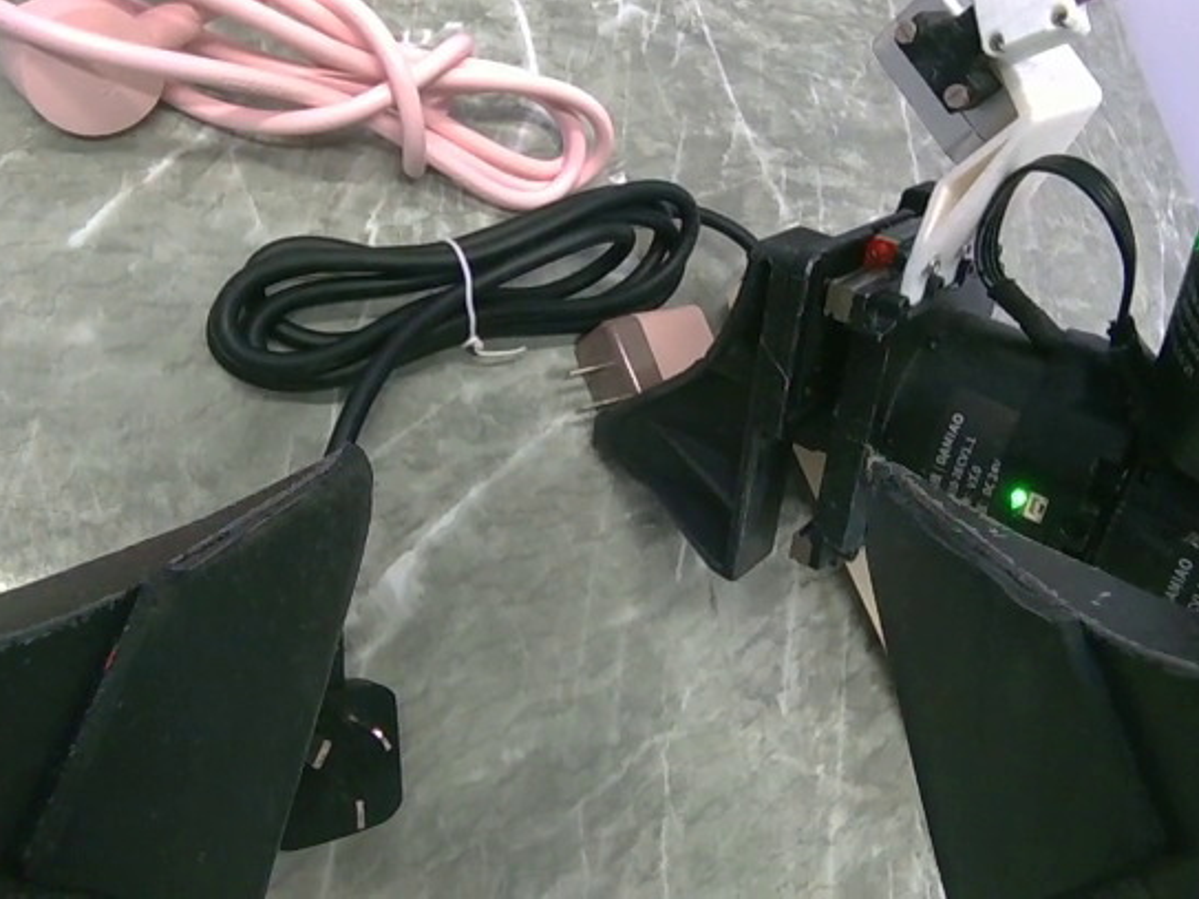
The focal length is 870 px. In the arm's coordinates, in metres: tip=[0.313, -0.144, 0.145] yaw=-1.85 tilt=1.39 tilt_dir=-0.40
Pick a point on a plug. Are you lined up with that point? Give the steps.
Plug: pixel (634, 352)
Going straight down, the gripper lands at: (375, 606)
Offset right in the image ≈ 0.066 m
Offset up in the image ≈ 0.090 m
Image right, in the arm's axes = (cos(yaw), sin(yaw)) = (cos(-1.85), sin(-1.85)) = (-0.276, -0.961)
Image up, in the arm's axes = (-sin(yaw), cos(yaw)) = (0.961, -0.276)
Move = offset right × image right + offset up × image up = 0.066 × (-0.276, -0.961) + 0.090 × (0.961, -0.276) = (0.068, -0.088) m
Goal = tip + move = (0.313, -0.144) + (0.068, -0.088) = (0.381, -0.232) m
Distance to move = √(0.068² + (-0.088)²) = 0.111 m
Lined up (within 0.02 m)? 0.111 ≥ 0.02, so no
